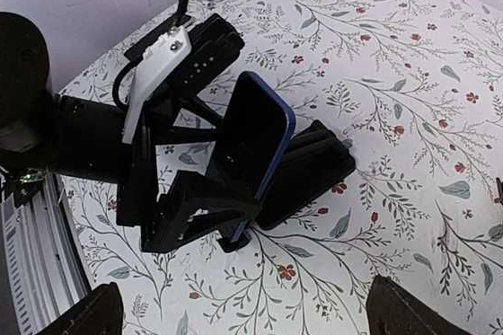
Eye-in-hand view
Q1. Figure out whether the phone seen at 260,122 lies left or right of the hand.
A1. Right

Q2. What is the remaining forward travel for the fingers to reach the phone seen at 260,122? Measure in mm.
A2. 144 mm

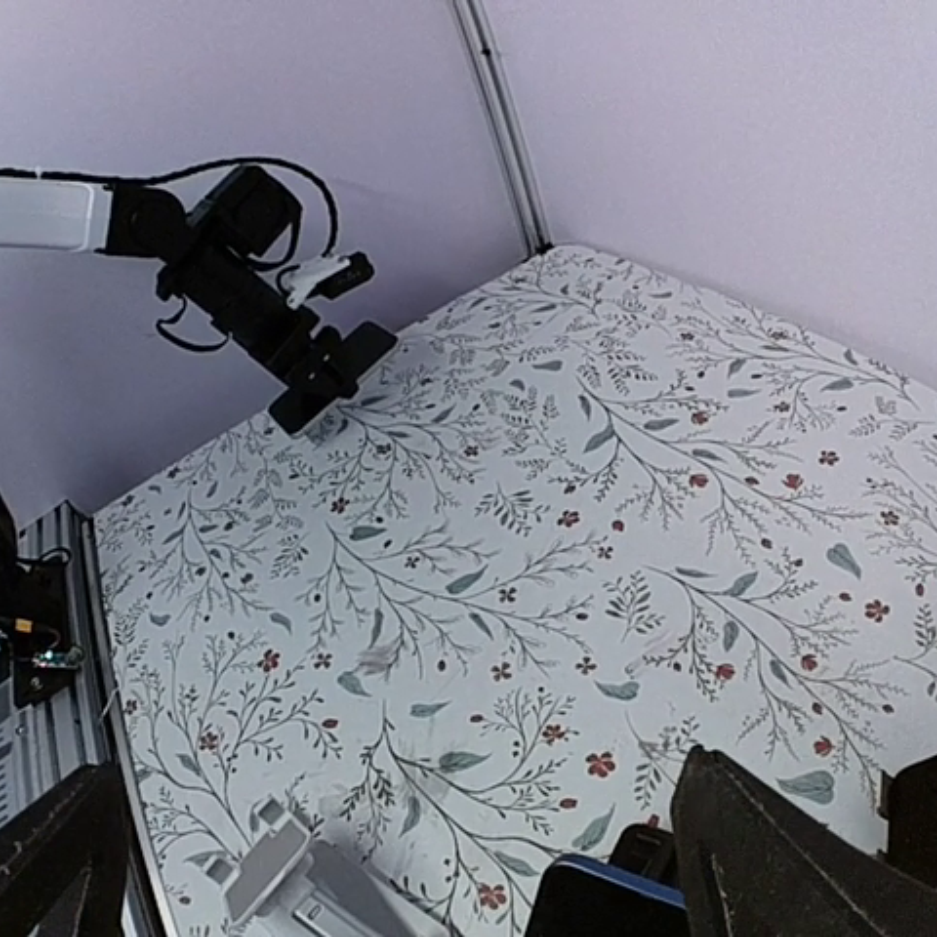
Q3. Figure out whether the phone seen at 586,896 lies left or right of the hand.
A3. Right

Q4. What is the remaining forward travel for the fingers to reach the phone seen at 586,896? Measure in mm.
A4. 47 mm

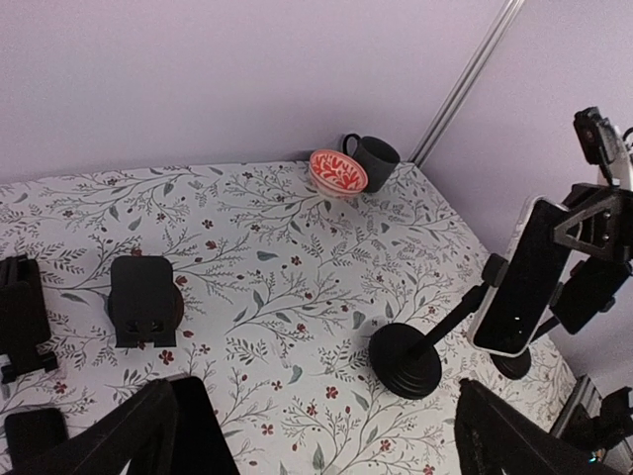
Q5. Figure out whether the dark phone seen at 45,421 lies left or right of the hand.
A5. Left

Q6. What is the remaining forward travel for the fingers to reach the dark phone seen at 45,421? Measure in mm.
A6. 57 mm

